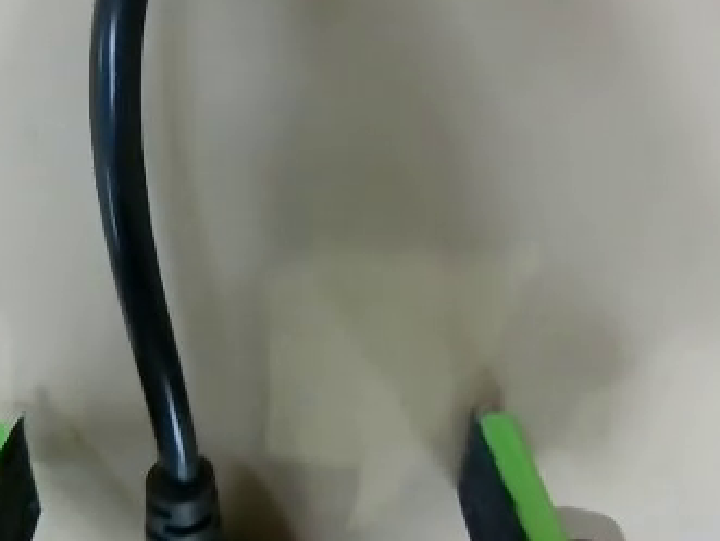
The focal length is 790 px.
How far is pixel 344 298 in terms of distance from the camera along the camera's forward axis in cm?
13.8

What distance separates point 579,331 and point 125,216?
84 mm

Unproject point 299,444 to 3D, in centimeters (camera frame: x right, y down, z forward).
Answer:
(-1.1, 3.3, 14.9)

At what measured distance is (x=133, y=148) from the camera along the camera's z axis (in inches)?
4.39

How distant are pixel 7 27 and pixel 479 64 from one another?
0.078 m

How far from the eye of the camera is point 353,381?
0.144 m

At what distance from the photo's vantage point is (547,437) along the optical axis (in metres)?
0.151

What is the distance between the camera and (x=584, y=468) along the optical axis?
6.10 inches

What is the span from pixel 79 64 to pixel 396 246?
0.202ft

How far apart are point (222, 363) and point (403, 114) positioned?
0.055 metres

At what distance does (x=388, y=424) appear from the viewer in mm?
148

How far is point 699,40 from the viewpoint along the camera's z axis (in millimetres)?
124

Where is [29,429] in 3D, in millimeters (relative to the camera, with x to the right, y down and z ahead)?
(-65, 33, 145)

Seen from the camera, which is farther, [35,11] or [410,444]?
[410,444]

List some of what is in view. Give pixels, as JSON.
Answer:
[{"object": "cable", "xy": [114, 116]}]

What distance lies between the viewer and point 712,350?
147 mm

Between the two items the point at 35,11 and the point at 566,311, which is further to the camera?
the point at 566,311
